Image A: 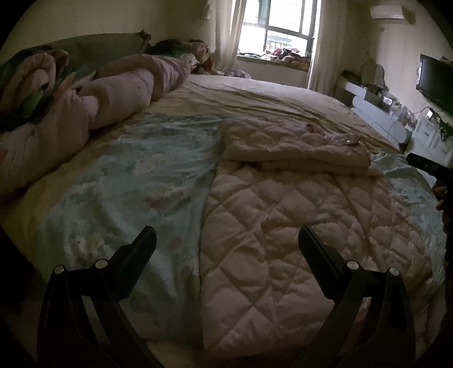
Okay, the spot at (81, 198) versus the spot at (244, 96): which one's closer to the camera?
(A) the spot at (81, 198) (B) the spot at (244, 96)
A

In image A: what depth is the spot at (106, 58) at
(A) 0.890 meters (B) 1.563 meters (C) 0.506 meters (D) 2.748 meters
A

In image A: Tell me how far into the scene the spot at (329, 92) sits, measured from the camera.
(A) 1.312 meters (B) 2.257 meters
B

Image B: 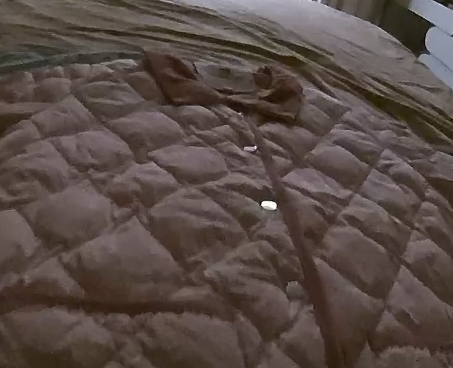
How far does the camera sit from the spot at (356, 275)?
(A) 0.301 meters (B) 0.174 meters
A

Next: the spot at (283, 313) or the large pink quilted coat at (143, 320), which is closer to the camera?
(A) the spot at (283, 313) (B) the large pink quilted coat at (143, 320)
B

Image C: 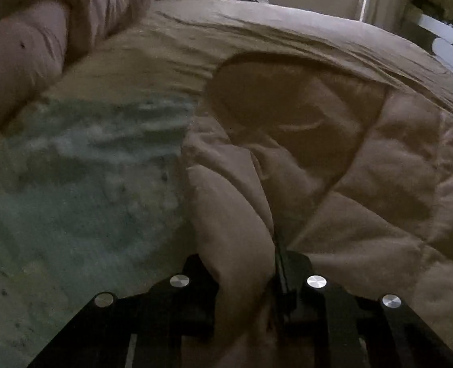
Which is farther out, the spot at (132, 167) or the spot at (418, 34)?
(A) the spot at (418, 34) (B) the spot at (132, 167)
A

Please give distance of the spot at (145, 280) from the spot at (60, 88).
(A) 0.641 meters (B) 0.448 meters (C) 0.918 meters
B

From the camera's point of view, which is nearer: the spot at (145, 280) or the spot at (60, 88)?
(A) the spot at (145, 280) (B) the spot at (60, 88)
A

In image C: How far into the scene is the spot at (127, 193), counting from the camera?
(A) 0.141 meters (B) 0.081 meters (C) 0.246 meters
C

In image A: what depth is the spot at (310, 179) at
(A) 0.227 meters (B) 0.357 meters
B

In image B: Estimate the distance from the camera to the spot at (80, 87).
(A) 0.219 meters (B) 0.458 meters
B

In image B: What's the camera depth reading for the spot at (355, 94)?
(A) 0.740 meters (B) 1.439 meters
A

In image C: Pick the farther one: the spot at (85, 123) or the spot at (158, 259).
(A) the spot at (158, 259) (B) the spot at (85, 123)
B

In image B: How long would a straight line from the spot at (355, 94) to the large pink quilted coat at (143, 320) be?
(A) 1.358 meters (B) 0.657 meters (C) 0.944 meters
B

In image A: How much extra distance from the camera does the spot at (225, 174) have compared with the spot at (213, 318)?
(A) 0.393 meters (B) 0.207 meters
B

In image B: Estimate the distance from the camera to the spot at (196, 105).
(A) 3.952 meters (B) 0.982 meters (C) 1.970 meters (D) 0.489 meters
D

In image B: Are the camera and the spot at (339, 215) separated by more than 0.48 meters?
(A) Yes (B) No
B

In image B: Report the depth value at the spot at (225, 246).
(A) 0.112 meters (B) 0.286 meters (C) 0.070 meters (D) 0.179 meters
B

